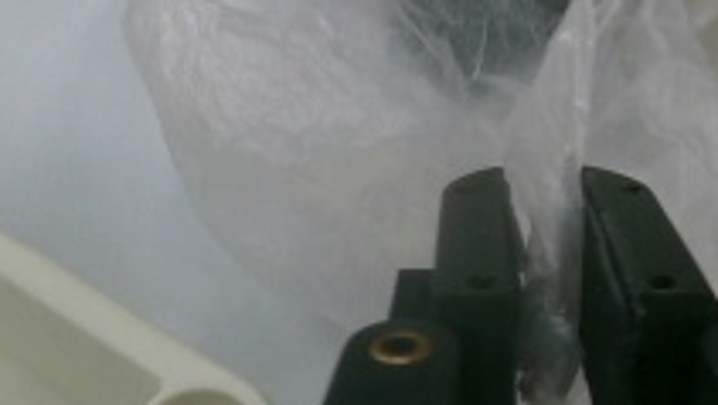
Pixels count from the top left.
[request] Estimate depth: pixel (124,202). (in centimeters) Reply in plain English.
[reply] 21.2 cm.
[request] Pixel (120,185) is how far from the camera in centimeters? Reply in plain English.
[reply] It's about 21.5 cm away.
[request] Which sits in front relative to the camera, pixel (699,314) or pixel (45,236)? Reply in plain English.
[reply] The nearer one is pixel (699,314).
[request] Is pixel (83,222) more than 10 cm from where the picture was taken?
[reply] yes
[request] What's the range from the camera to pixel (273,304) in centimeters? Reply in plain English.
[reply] 19.2 cm.
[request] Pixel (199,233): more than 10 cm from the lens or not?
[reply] yes
